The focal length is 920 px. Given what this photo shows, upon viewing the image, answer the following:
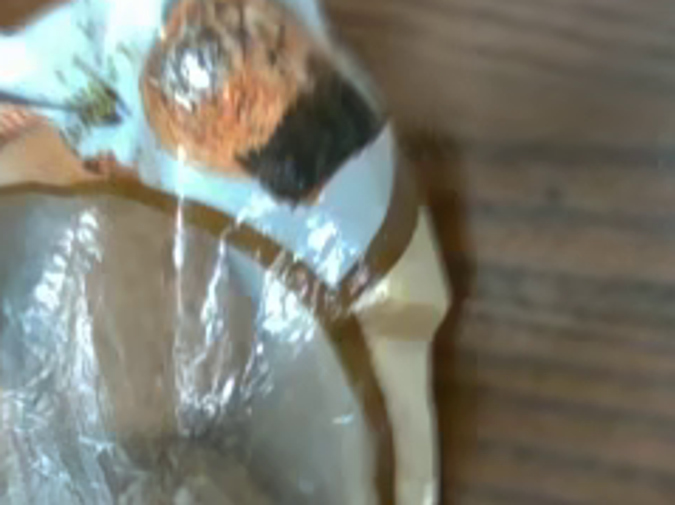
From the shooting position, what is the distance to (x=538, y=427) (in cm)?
15.8

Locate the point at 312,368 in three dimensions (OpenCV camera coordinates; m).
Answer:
(-0.004, 0.018, 0.139)

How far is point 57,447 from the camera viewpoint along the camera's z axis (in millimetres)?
138

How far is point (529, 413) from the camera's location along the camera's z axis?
159 millimetres

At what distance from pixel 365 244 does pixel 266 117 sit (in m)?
0.024

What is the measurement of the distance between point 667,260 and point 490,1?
0.173 ft

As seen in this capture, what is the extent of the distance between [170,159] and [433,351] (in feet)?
0.191

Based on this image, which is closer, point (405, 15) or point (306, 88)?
point (306, 88)

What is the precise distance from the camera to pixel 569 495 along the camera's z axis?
15.7 cm

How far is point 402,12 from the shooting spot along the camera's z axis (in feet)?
0.536

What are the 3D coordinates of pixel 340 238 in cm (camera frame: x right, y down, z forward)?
(0.0, -0.2, 13.7)

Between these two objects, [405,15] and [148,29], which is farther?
[405,15]

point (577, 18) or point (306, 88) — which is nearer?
point (306, 88)

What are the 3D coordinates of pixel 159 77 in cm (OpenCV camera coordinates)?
(-2.7, -2.6, 13.7)

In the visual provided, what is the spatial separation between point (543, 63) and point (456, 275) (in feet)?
0.126

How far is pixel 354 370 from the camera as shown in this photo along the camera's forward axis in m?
0.140

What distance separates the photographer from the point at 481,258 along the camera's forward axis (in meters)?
0.160

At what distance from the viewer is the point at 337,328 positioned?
0.455 feet

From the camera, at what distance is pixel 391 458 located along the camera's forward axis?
0.144 meters

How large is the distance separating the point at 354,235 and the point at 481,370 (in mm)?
40

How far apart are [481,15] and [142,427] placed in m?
0.089
